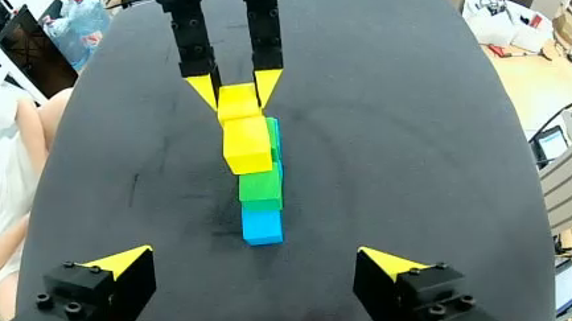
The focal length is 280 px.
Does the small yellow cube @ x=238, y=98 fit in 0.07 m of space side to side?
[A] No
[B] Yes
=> [B]
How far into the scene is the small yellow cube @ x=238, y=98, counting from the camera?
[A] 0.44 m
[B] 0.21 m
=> [B]
